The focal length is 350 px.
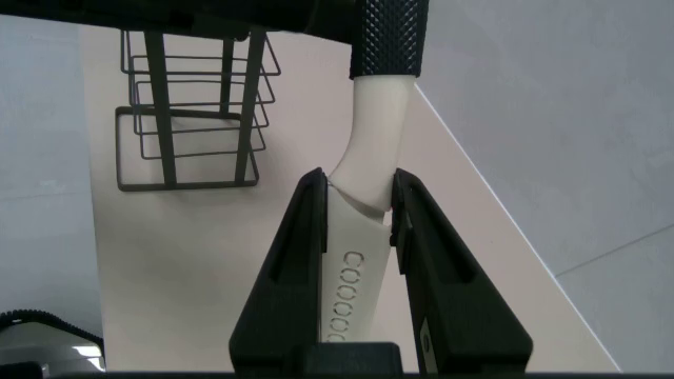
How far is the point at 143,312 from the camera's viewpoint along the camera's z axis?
0.274 metres

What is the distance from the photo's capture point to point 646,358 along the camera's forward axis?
1.313 feet

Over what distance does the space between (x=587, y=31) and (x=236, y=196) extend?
1.450 ft

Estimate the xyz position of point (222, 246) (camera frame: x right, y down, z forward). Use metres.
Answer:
(-0.106, 0.054, 0.324)

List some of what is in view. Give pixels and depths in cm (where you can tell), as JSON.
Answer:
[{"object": "black wire rack", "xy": [195, 105]}, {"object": "white utensil", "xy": [362, 227], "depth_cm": 11.5}]

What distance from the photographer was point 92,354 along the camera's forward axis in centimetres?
69.0

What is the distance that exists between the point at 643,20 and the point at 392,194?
0.420 m

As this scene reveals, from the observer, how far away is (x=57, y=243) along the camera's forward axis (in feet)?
3.011

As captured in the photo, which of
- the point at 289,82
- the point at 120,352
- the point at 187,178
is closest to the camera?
the point at 120,352

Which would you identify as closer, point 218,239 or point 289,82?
point 218,239

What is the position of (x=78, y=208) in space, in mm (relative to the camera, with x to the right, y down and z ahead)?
(-732, 56, 976)

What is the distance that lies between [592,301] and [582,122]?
22.8 centimetres

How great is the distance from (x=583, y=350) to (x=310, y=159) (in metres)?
0.404

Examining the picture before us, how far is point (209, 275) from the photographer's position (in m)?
0.307

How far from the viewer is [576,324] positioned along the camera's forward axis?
43.2 cm

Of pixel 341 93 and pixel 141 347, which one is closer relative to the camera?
pixel 141 347

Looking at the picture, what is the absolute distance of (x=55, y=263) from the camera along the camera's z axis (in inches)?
35.08

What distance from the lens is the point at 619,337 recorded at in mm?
418
